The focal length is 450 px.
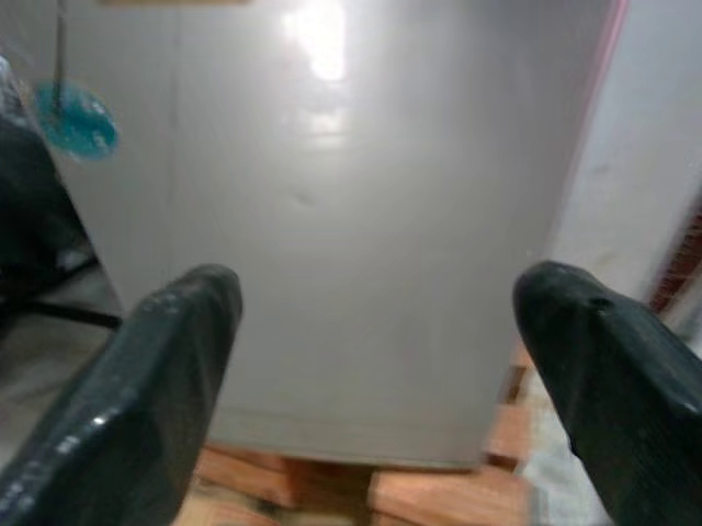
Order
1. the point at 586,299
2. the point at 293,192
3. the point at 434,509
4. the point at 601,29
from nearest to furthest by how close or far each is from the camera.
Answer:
the point at 586,299 < the point at 601,29 < the point at 293,192 < the point at 434,509

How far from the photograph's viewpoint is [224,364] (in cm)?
9.2

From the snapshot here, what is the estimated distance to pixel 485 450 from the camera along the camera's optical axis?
0.627 meters

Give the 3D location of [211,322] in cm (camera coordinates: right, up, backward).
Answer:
(-2.6, -1.1, -8.2)

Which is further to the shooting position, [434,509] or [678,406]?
[434,509]

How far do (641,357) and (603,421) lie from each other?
14 millimetres

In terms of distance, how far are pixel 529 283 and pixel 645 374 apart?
0.037 metres

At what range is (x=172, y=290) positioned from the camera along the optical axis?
0.080m

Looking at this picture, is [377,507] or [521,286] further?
[377,507]

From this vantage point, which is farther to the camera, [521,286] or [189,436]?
[521,286]

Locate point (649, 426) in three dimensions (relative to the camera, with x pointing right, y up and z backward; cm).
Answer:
(4.1, -2.3, -6.2)

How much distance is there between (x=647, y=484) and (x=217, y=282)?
0.260 feet

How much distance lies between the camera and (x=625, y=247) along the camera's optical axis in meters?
0.865

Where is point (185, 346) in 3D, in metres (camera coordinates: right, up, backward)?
(-0.027, -0.014, -0.071)

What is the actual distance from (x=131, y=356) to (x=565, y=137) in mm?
374

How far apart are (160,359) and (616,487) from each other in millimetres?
73

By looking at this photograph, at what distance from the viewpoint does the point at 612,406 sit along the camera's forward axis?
0.228ft

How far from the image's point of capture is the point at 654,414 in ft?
0.200

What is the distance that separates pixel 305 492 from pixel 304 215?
62.1cm

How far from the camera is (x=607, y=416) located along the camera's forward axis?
0.232 ft

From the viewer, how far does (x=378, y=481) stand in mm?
654

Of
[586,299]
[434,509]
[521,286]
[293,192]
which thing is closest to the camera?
[586,299]

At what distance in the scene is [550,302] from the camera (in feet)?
0.291
